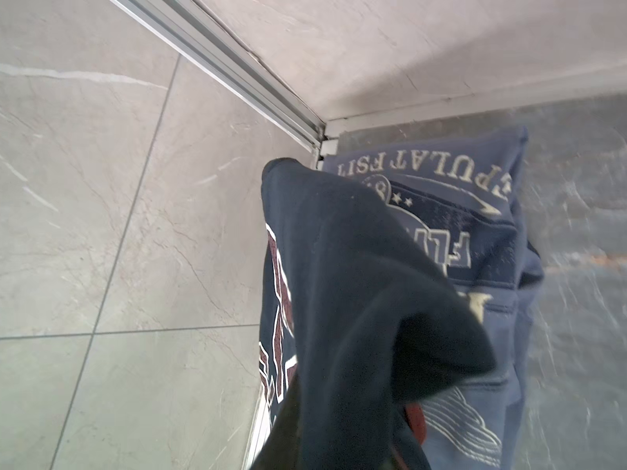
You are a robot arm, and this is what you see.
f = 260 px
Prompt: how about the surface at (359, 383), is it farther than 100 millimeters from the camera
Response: Nope

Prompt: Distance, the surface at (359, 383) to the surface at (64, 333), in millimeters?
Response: 287 millimeters

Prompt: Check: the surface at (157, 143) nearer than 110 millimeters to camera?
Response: Nope

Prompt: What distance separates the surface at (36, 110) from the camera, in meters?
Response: 0.216 meters

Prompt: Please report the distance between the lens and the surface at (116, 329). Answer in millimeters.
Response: 263 millimeters

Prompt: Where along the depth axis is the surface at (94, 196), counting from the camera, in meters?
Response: 0.245 meters

